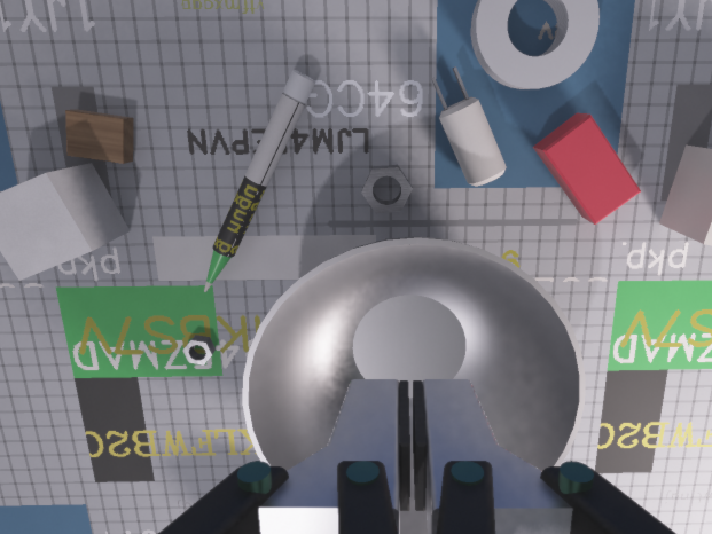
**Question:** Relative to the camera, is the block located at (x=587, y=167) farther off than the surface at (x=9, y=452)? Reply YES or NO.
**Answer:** NO.

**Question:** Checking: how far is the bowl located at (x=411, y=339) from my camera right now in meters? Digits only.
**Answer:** 0.346

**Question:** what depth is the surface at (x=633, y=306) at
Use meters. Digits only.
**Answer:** 0.335

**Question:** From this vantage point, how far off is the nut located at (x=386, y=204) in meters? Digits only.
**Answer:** 0.312

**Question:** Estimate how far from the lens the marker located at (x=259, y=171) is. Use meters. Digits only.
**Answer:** 0.309

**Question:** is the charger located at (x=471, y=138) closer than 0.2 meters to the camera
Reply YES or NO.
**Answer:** NO.

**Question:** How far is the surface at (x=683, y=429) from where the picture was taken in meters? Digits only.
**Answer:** 0.360

